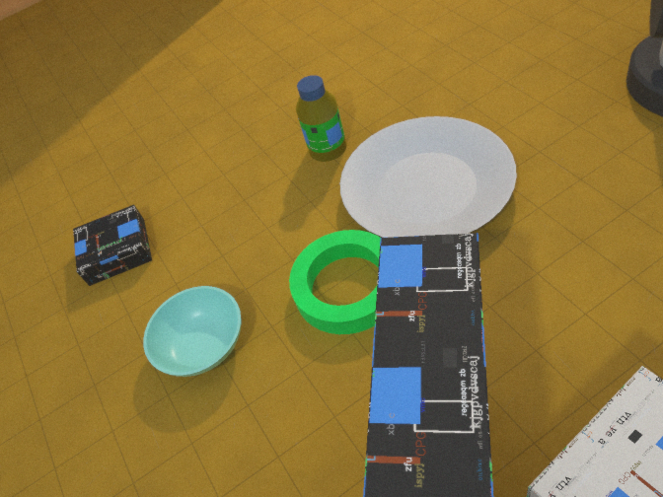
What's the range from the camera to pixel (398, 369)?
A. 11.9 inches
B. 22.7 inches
A.
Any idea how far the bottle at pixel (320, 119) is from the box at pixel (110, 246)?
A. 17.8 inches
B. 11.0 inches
B.
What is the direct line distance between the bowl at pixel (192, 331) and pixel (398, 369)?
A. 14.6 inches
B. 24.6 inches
A.
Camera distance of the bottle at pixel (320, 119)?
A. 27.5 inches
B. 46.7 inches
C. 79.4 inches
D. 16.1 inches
A.
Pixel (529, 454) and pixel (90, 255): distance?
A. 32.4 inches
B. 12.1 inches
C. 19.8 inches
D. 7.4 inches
C.
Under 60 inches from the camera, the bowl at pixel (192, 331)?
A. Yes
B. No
A.
